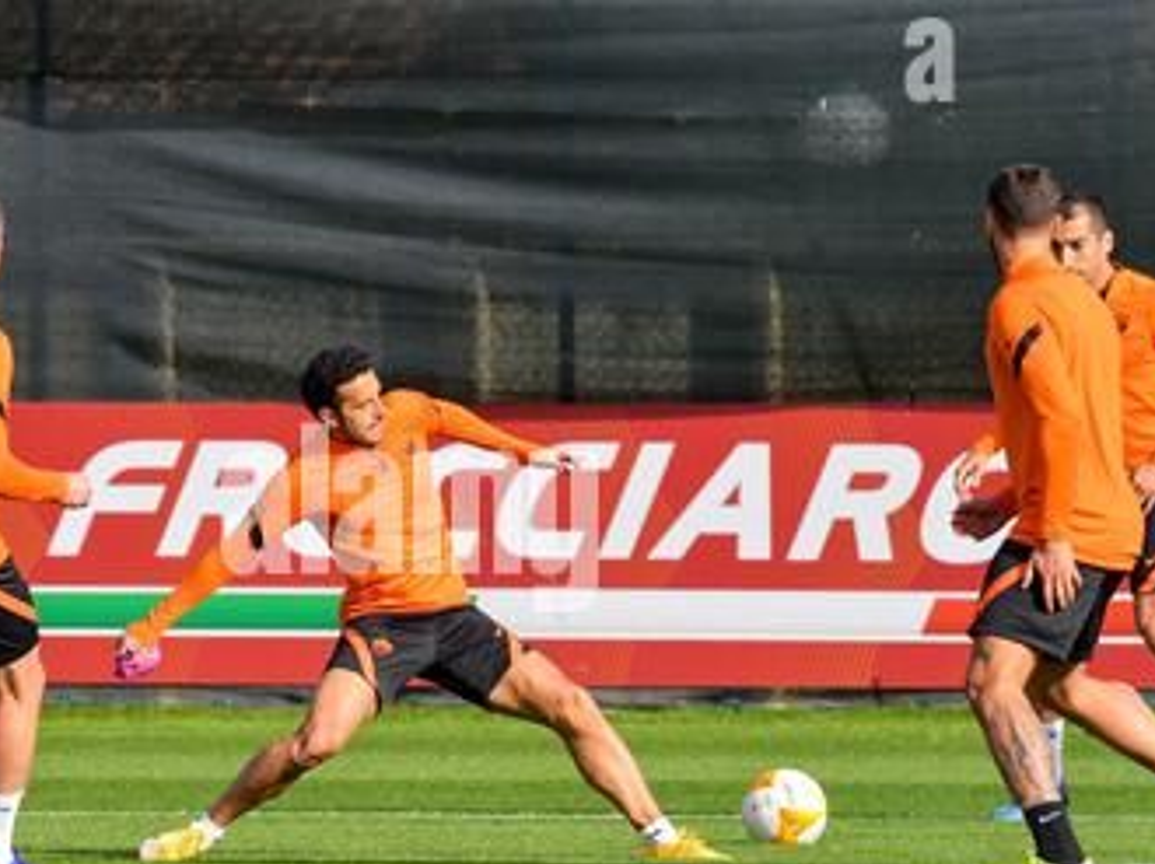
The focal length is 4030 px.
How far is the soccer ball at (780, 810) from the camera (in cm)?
1484.4
